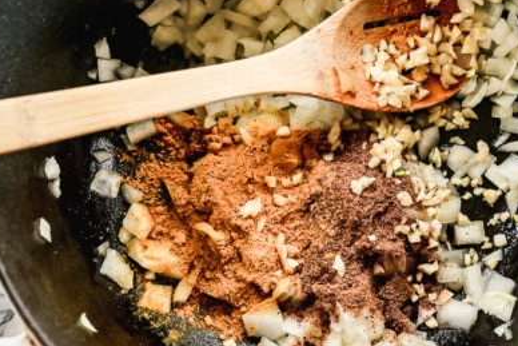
What is the distance between the ground spice seen at (285, 231) and point (108, 182), measured point to point?
Answer: I'd say 7.9 centimetres.
What is the distance between point (474, 261) and point (259, 130), measured point to point?
Answer: I'd say 10.8 centimetres.
Estimate the camera's range to the ground spice seen at (285, 231).
Answer: Its depth is about 49.1 centimetres.
At what distance from the camera does point (379, 128) appear?
Answer: I'd say 50.9 centimetres.
